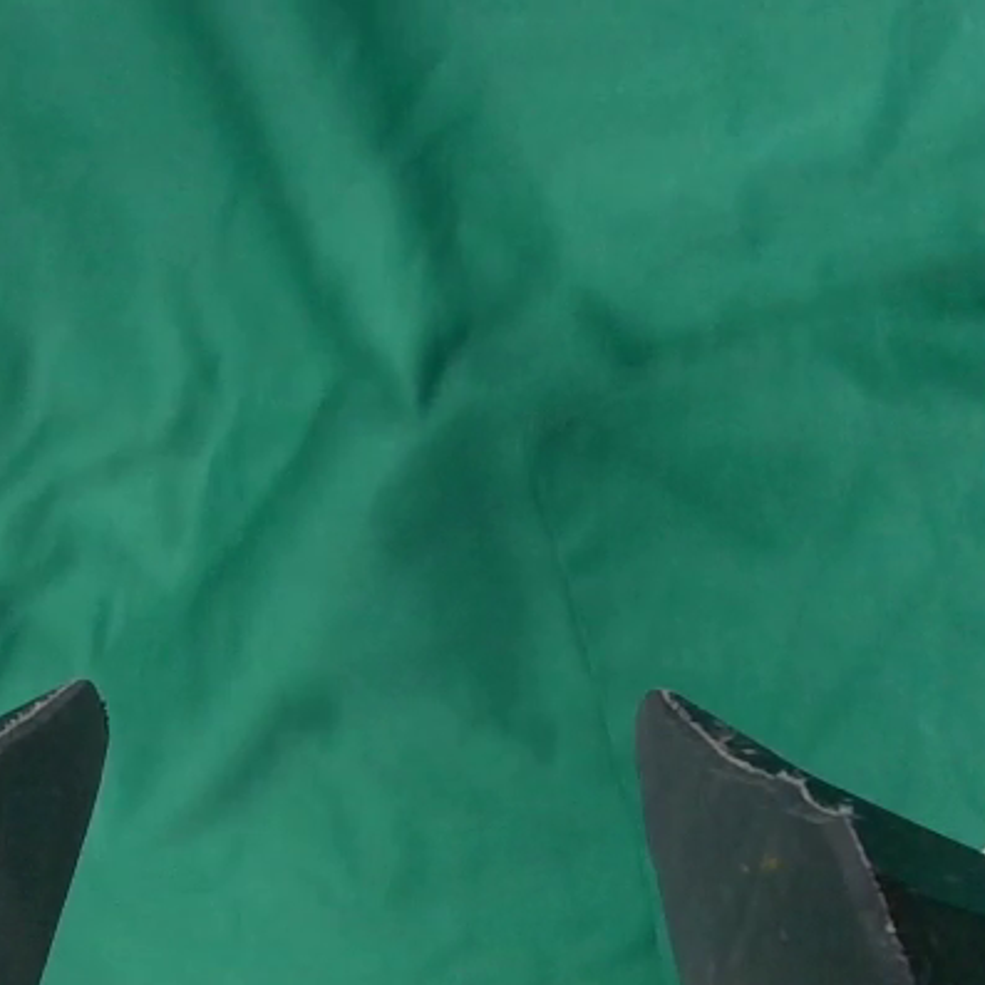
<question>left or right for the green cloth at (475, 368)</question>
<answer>right</answer>
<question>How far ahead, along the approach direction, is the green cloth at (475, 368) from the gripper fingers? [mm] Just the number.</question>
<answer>139</answer>
